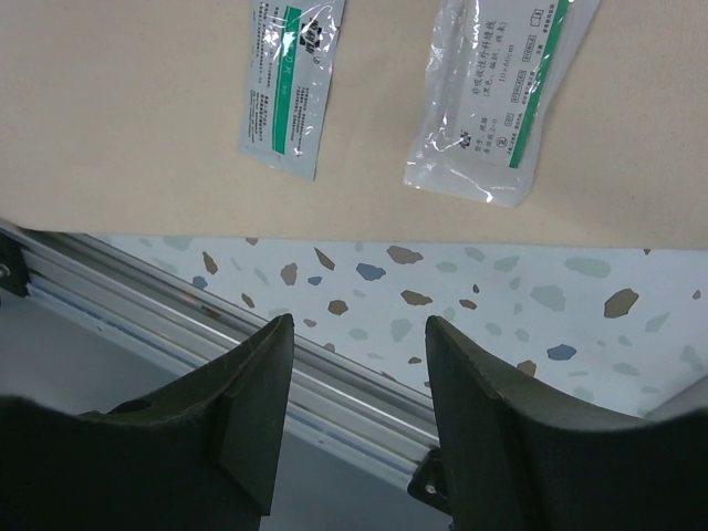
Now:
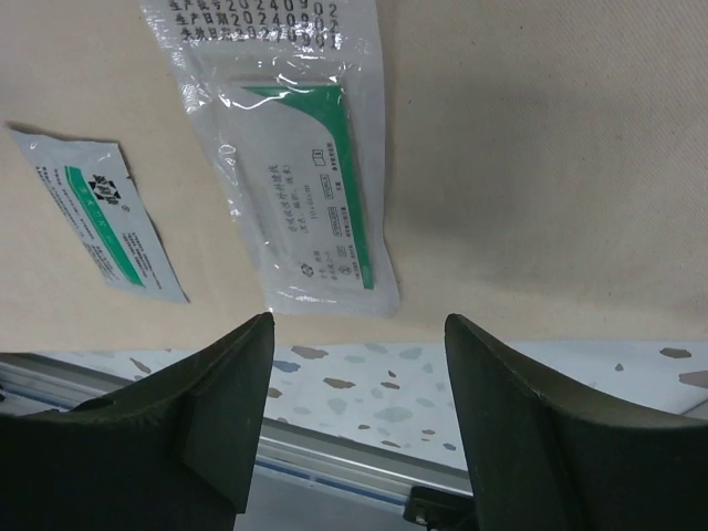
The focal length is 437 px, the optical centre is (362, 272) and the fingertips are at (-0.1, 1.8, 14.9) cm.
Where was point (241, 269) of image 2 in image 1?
[391, 141]
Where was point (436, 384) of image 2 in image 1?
[515, 305]
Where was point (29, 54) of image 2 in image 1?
out of view
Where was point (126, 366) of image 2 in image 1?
[193, 262]
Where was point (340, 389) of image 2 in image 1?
[413, 307]
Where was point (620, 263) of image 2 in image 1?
out of view
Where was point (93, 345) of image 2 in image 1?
[175, 229]
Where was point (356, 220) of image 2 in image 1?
[538, 87]
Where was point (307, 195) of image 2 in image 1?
[507, 56]
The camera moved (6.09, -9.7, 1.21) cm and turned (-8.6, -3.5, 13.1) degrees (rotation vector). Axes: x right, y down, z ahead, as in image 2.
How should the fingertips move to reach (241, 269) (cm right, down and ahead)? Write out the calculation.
Same point in image 1: (391, 141)
Lens distortion: small
Without the rotation = (391, 141) rotated by (8.6, 3.5, -13.1) degrees = (380, 59)
Parallax in y = 59 - 269 = -210 px
Pixels from centre = 59 - 272 = -213 px
Depth = (focal length * move down - pixels from centre * move ahead) / parallax = (437 * (-9.7) - (-213) * 1.21) / (-210) = (-4238.9 - (-257.73)) / (-210) = -3981.17 / (-210) = 19.0 cm
Right of the camera = (x - centre x) * depth / focal length = (241 - 362) * 19.0 / 437 = -5.3 cm
Down from the camera = (y - centre y) * depth / focal length = (269 - 272) * 19.0 / 437 = -0.1 cm
From the fingertips = (right, down, depth) - fingertips = (-5.3, -0.1, 19.0) - (-0.1, 1.8, 14.9) = (-5.2, -1.9, 4.1) cm
Is that point where the fingertips would close? no
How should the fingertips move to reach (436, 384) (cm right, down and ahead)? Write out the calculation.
Same point in image 1: (515, 305)
Lens distortion: small
Without the rotation = (515, 305) rotated by (8.6, 3.5, -13.1) degrees = (543, 200)
Parallax in y = 200 - 384 = -184 px
Pixels from centre = 200 - 272 = -72 px
Depth = (focal length * move down - pixels from centre * move ahead) / parallax = (437 * (-9.7) - (-72) * 1.21) / (-184) = (-4238.9 - (-87.12)) / (-184) = -4151.78 / (-184) = 22.6 cm
Right of the camera = (x - centre x) * depth / focal length = (436 - 362) * 22.6 / 437 = 3.8 cm
Down from the camera = (y - centre y) * depth / focal length = (384 - 272) * 22.6 / 437 = 5.8 cm
From the fingertips = (right, down, depth) - fingertips = (3.8, 5.8, 22.6) - (-0.1, 1.8, 14.9) = (3.9, 4.0, 7.7) cm
Is that point where the fingertips would close? no
